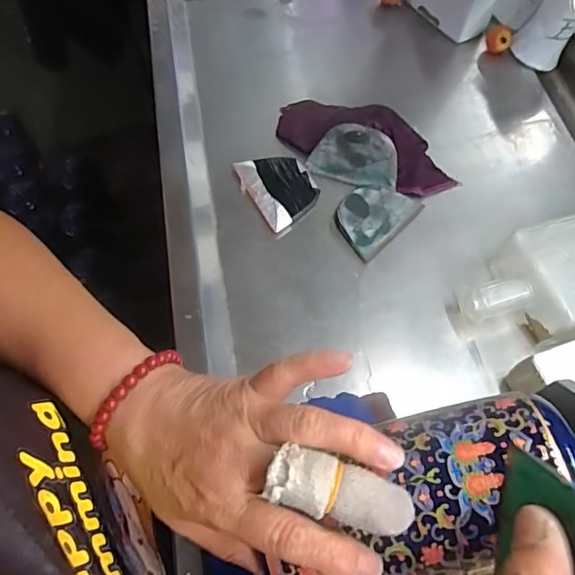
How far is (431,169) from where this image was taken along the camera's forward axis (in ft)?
1.652

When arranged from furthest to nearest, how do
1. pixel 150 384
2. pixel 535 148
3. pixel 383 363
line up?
pixel 535 148
pixel 383 363
pixel 150 384

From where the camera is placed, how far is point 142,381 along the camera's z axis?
11.33 inches

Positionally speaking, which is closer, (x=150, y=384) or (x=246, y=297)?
(x=150, y=384)

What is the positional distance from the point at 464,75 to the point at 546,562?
0.549 meters

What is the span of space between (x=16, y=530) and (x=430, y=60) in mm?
615

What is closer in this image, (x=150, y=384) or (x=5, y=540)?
(x=5, y=540)

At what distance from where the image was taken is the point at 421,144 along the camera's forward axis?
505mm

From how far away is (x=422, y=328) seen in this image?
432 millimetres

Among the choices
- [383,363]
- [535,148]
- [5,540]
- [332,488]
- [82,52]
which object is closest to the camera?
[5,540]

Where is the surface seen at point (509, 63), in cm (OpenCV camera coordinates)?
(25.5, -25.7, 60.1)

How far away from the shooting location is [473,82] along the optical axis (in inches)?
23.26

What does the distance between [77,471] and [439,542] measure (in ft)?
0.604

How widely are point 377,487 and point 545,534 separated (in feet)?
0.220

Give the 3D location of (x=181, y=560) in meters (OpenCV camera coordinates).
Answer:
(-0.067, 0.172, 0.330)

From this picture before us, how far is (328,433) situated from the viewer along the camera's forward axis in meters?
0.241

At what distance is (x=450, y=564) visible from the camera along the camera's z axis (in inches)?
9.62

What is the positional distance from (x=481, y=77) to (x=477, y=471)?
0.497 m

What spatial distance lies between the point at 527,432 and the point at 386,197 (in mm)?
281

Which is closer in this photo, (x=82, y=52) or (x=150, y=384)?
(x=150, y=384)

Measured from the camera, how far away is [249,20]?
0.632m

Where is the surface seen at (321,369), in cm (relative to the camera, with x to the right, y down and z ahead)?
(1.7, 4.0, 25.3)

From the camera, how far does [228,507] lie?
0.242m
